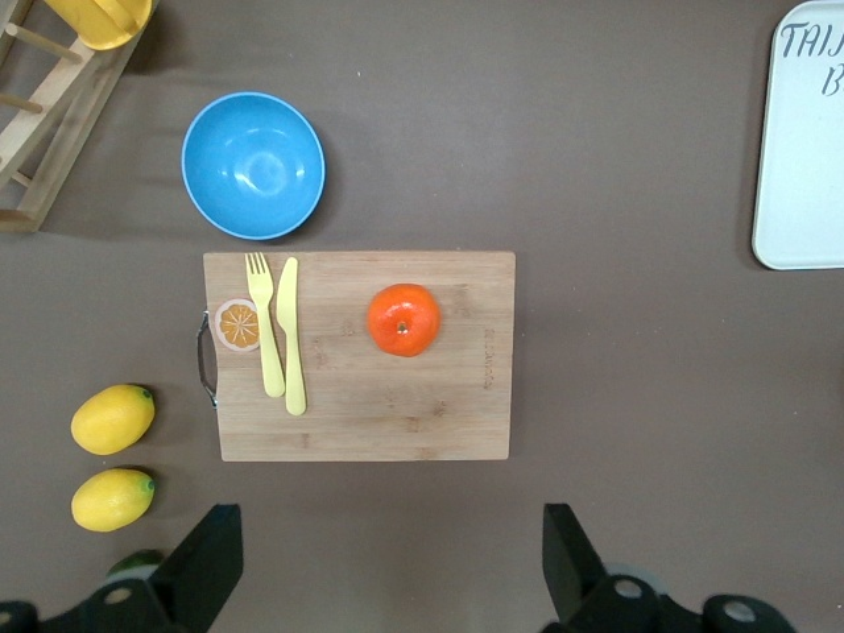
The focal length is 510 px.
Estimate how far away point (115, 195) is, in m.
0.533
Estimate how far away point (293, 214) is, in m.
0.507
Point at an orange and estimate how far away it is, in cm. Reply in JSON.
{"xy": [402, 317], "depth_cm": 49.2}
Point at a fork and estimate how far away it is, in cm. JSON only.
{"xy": [259, 276], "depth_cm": 53.3}
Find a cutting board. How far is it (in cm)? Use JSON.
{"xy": [431, 405], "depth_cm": 57.0}
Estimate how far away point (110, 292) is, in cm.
55.2
